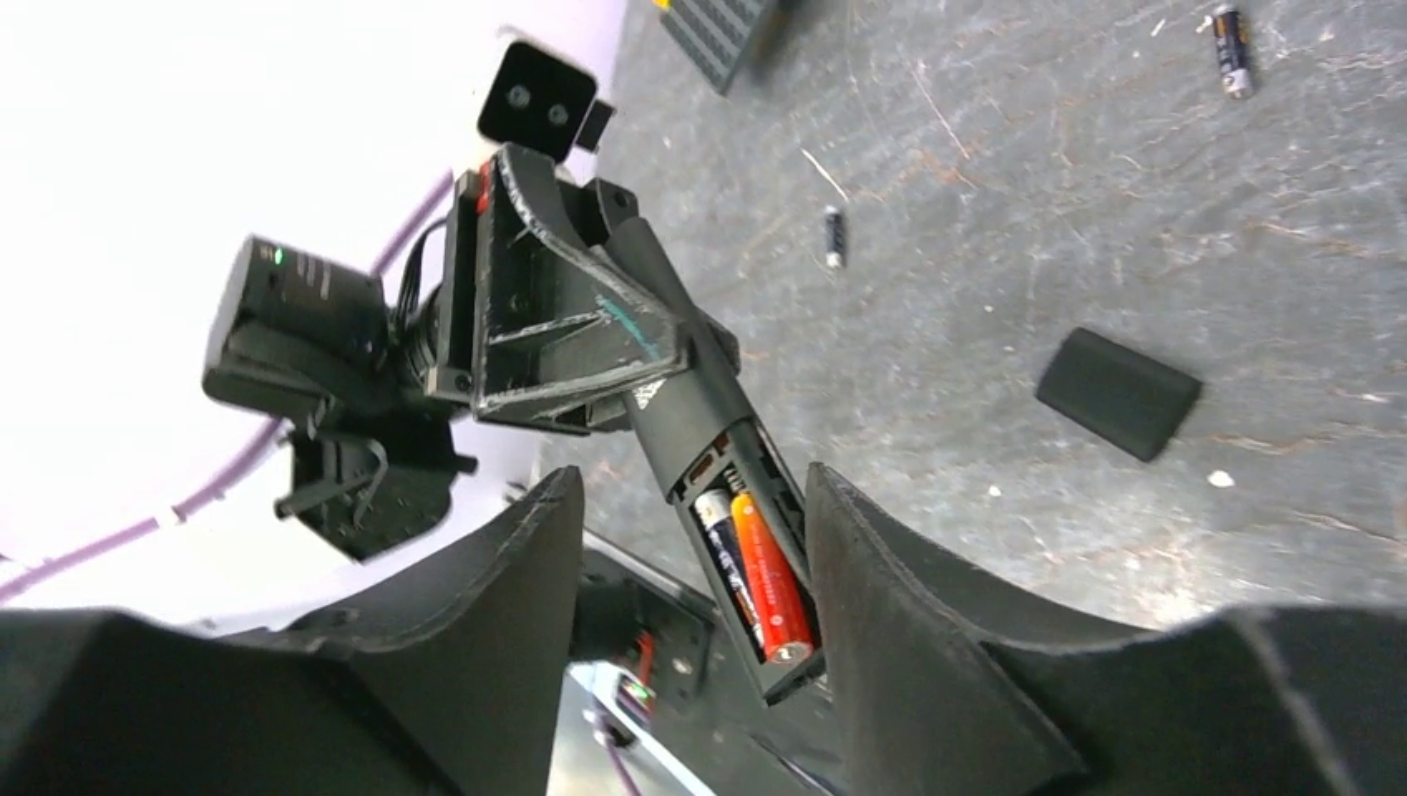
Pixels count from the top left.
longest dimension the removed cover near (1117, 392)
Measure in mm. Maybe 63 mm.
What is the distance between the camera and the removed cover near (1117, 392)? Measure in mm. About 315 mm.
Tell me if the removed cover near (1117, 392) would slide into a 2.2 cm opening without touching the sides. No
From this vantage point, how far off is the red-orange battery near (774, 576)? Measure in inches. The depth is 6.6 in.
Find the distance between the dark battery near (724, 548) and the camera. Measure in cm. 18.5 cm or so.
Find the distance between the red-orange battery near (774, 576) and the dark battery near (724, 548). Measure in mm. Close to 20 mm.
